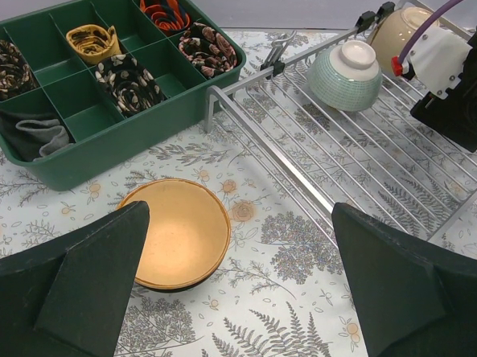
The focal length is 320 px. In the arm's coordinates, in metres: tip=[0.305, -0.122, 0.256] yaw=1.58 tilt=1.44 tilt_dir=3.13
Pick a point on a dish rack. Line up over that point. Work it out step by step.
Dish rack: at (379, 157)
Going straight down, the gripper lands at: (212, 300)
Gap right in the picture ≈ 0.238 m
Gap up in the picture ≈ 0.206 m
Picture right, in the arm's axes = (cos(yaw), sin(yaw)) = (cos(1.58), sin(1.58)) = (-0.009, 1.000)
Picture up, in the arm's axes = (-sin(yaw), cos(yaw)) = (-1.000, -0.009)
Move = gap right × picture right + gap up × picture up = 0.238 × (-0.009, 1.000) + 0.206 × (-1.000, -0.009) = (-0.208, 0.236) m
Goal = tip + move = (0.305, -0.122) + (-0.208, 0.236) = (0.097, 0.114) m
Length of the move = √((-0.208)² + 0.236²) = 0.315 m
Lined up to begin with (within 0.02 m)? 0.315 ≥ 0.02, so no
